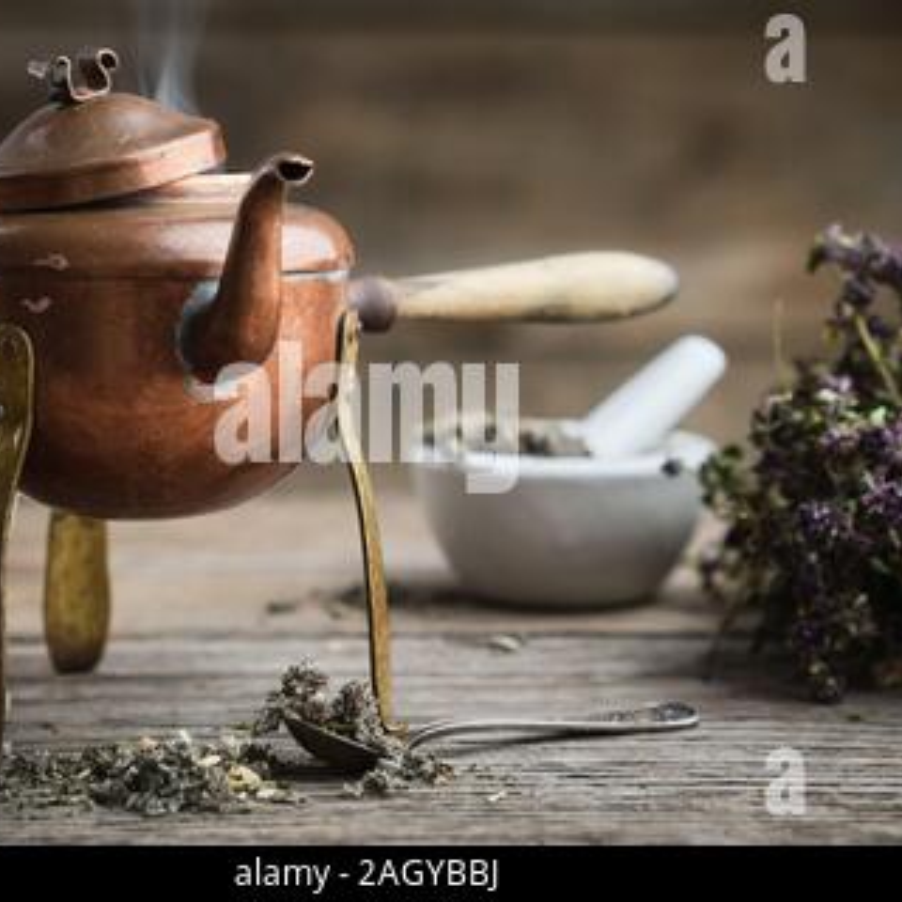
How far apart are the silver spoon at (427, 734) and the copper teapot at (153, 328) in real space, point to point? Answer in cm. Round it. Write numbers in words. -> fifteen centimetres
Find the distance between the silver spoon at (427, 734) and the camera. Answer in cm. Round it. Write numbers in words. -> eighty-two centimetres
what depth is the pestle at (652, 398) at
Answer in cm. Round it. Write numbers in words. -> one hundred two centimetres
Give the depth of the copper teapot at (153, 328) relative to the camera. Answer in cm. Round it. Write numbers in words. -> seventy-nine centimetres
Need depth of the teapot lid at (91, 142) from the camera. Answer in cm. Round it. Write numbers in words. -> eighty centimetres
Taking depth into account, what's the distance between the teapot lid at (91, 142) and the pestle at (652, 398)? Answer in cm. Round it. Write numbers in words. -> thirty-one centimetres
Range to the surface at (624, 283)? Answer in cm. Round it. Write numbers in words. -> ninety-one centimetres
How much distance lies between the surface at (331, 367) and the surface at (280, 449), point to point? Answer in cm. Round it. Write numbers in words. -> three centimetres
